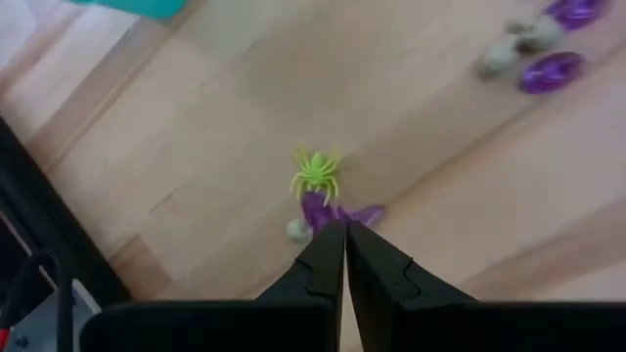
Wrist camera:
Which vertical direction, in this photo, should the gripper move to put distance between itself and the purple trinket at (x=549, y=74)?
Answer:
down
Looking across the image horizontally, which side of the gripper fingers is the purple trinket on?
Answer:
right
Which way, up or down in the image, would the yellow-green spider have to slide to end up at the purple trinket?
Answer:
up
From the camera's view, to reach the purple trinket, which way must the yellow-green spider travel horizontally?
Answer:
right
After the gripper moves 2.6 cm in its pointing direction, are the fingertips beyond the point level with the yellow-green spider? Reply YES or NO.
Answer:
NO
